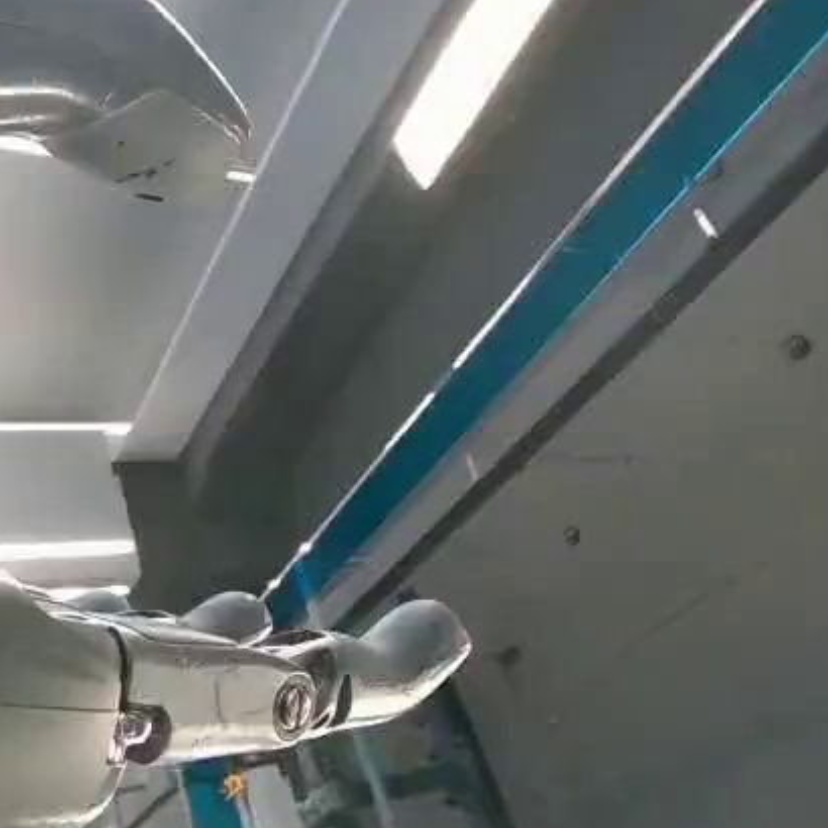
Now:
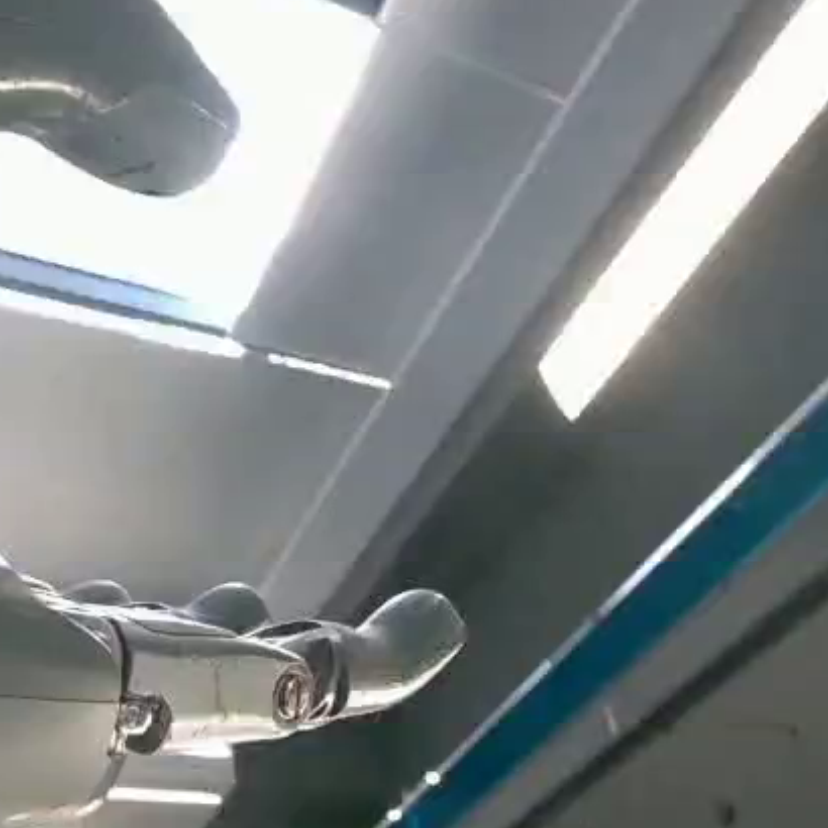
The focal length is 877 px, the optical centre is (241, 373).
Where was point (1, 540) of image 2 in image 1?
out of view
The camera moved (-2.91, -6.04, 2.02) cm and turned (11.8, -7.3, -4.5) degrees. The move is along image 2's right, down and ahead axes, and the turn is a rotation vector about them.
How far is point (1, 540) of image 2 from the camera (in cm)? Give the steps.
Match in image 1: out of view, so can't triangulate
Estimated depth ≈ 241.3 cm
